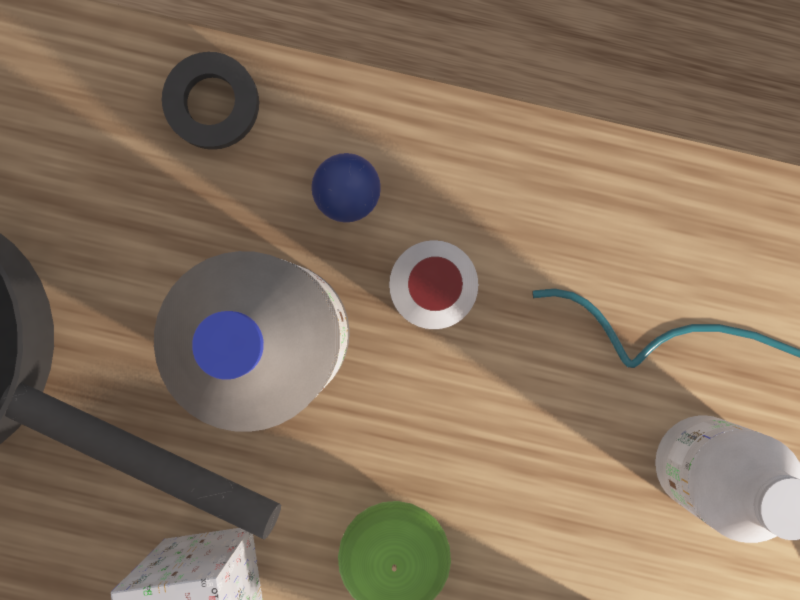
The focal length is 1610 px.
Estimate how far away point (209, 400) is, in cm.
75.7
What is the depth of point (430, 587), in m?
0.960
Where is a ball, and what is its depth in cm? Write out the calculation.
Pixel: (346, 187)
Edge pixels: (341, 153), (350, 221)
Size in pixels = √((350 - 341)² + (221 - 153)²) = 69 px
Real size ≈ 4.2 cm
Distance from the camera = focal length × real size / size in pixels = 1610 × 4.2 / 69 = 98.0 cm
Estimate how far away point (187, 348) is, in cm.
74.2
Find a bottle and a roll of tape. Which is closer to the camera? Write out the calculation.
Bottle: at (433, 284), depth ≈ 87.9 cm
Roll of tape: at (181, 91), depth ≈ 99.7 cm
Compare the depths: 87.9 < 99.7
Closer to the camera: bottle
